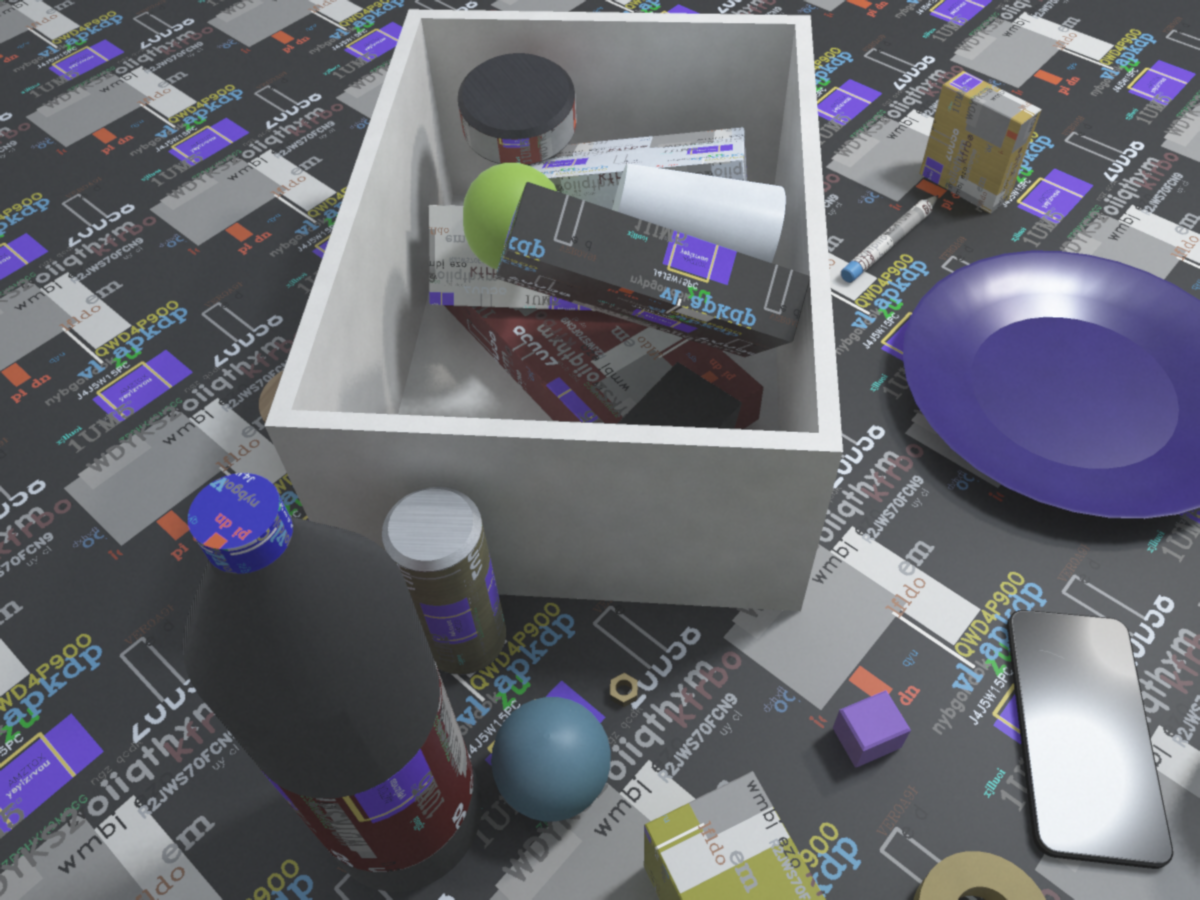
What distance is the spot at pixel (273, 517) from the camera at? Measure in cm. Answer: Around 34 cm.
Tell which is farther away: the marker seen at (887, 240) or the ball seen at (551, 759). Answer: The marker.
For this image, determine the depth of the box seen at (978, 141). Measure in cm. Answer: Around 84 cm.
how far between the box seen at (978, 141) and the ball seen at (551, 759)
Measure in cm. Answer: Around 61 cm.
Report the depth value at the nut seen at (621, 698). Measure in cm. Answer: Around 62 cm.
